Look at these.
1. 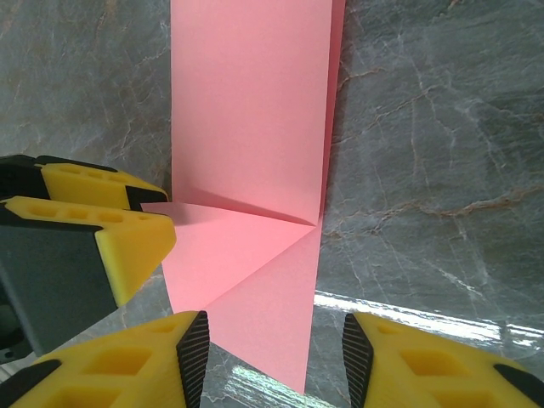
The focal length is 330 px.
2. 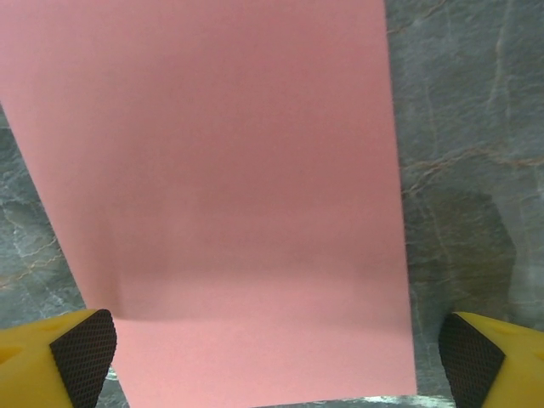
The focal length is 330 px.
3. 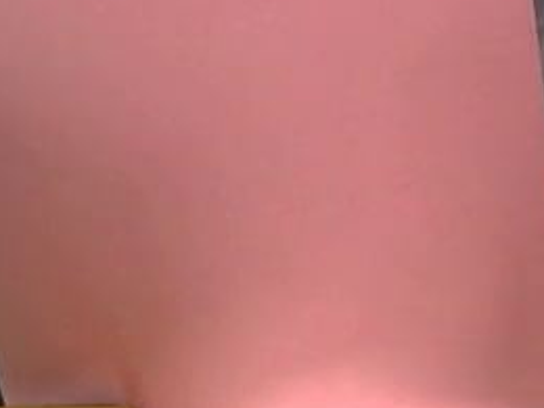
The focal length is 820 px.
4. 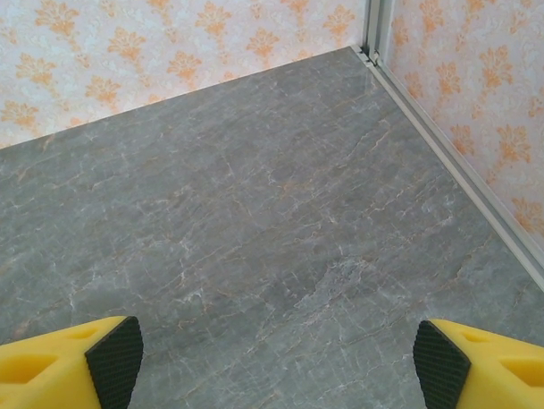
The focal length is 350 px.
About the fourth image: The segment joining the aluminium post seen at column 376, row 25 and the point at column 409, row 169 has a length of 314 mm.
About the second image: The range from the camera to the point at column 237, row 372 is 107 mm.
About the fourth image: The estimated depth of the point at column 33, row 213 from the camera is 506 mm.
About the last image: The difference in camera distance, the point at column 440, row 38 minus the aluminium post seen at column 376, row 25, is -120 mm.
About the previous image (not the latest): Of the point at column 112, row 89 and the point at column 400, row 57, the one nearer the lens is the point at column 400, row 57.
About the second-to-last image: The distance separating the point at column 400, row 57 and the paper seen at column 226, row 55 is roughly 25 mm.
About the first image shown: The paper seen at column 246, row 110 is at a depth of 150 mm.
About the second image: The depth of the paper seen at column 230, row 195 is 88 mm.
